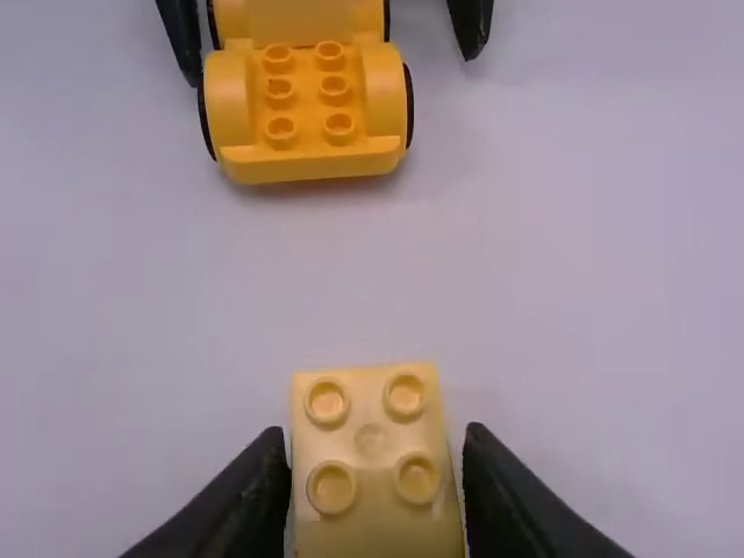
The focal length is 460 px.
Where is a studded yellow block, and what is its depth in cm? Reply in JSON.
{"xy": [373, 477], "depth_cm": 8.5}
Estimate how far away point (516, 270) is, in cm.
13.4
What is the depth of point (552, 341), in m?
0.124
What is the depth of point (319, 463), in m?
0.085
